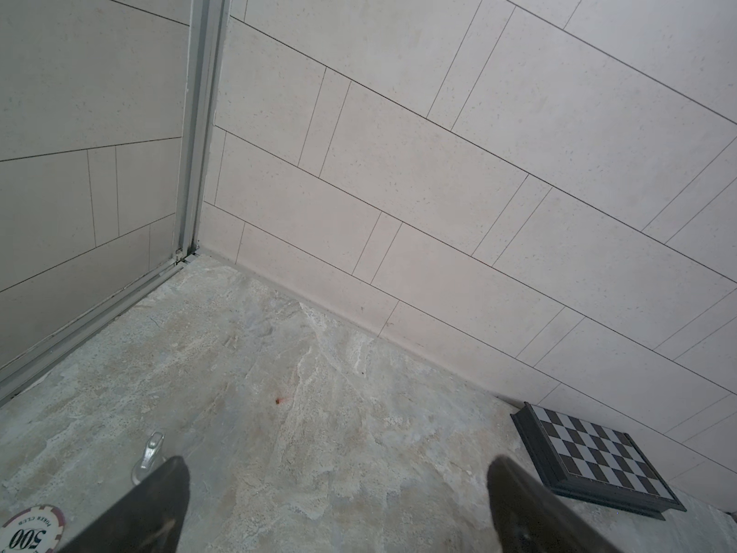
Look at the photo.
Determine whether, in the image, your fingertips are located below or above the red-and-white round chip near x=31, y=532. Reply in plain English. The fingertips appear above the red-and-white round chip near x=31, y=532 in the image.
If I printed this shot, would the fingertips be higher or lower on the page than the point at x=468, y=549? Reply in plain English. The fingertips are higher in the shot.
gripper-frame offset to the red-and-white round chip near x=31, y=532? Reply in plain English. It needs 23.0 cm left, 16.6 cm down and 7.4 cm forward.
